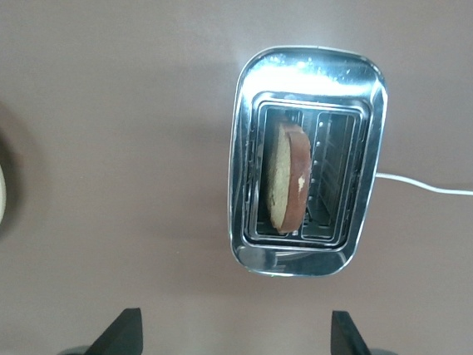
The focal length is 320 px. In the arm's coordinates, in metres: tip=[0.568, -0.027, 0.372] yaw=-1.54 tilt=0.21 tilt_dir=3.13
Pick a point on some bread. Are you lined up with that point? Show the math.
Bread: at (289, 161)
Spot straight below the gripper: (251, 198)
Error right in the picture ≈ 0.037 m
Error up in the picture ≈ 0.050 m
Picture right, in the arm's axes = (cos(yaw), sin(yaw)) = (cos(-1.54), sin(-1.54)) = (0.031, -1.000)
Picture up, in the arm's axes = (-sin(yaw), cos(yaw)) = (1.000, 0.031)
Move = error right * picture right + error up * picture up = 0.037 * (0.031, -1.000) + 0.050 * (1.000, 0.031) = (0.051, -0.035) m
New position = tip + move = (0.568, -0.027) + (0.051, -0.035) = (0.619, -0.062) m
Length of the move = sqrt(0.051^2 + (-0.035)^2) = 0.062 m
Lined up (within 0.02 m)? 0.062 >= 0.02, so no
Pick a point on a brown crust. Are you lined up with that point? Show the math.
Brown crust: at (298, 141)
Spot straight below the gripper: (251, 198)
Error right in the picture ≈ 0.045 m
Error up in the picture ≈ 0.067 m
Picture right, in the arm's axes = (cos(yaw), sin(yaw)) = (cos(-1.54), sin(-1.54)) = (0.031, -1.000)
Picture up, in the arm's axes = (-sin(yaw), cos(yaw)) = (1.000, 0.031)
Move = error right * picture right + error up * picture up = 0.045 * (0.031, -1.000) + 0.067 * (1.000, 0.031) = (0.068, -0.043) m
New position = tip + move = (0.568, -0.027) + (0.068, -0.043) = (0.636, -0.070) m
Length of the move = sqrt(0.068^2 + (-0.043)^2) = 0.080 m
Lined up (within 0.02 m)? 0.080 >= 0.02, so no
